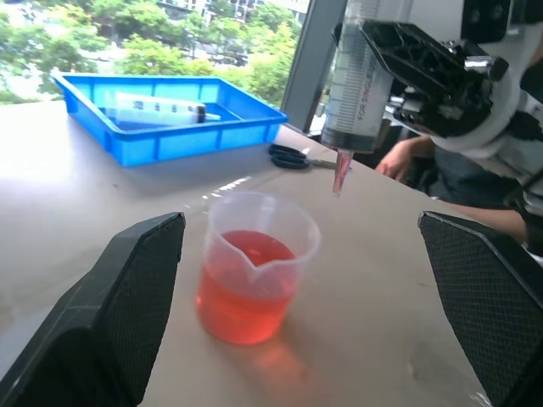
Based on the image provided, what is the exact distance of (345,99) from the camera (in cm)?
24.4

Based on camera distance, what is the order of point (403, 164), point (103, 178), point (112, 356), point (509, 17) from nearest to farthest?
1. point (112, 356)
2. point (509, 17)
3. point (103, 178)
4. point (403, 164)

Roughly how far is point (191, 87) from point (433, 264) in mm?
692

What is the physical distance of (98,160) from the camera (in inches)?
18.82

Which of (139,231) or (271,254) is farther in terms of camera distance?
(271,254)

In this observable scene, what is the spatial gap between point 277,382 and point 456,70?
25.8 centimetres

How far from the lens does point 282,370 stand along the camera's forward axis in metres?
0.277

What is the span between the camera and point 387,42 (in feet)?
0.709

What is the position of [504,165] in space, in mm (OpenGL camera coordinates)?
(197, 37, -292)

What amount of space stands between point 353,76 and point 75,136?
1.508ft

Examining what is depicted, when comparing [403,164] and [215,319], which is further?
[403,164]

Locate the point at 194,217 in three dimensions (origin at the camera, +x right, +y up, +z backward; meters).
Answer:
(-0.098, -0.012, -0.422)

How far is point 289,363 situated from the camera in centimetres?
28.5

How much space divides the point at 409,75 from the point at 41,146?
484 millimetres

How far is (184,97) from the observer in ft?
2.276

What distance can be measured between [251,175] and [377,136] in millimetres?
327

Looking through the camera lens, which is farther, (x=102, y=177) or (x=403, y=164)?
(x=403, y=164)

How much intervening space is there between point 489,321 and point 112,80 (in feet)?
2.120

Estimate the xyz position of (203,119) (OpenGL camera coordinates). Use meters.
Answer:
(-0.122, 0.152, -0.587)

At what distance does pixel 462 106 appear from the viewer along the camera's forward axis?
237 millimetres

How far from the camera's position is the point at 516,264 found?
66 millimetres

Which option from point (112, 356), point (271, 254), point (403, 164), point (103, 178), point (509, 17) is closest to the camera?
point (112, 356)

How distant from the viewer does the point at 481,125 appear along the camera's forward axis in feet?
0.821
